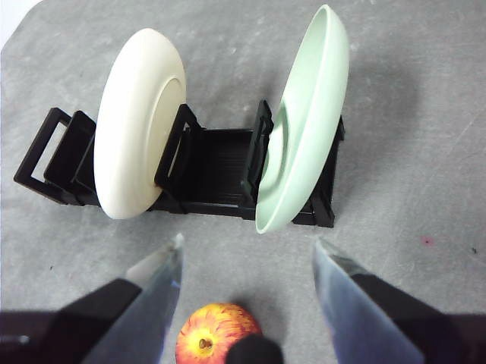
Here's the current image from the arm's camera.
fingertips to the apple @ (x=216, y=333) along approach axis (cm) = 9.8
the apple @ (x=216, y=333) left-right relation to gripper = left
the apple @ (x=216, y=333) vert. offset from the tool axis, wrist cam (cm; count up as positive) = -14.3
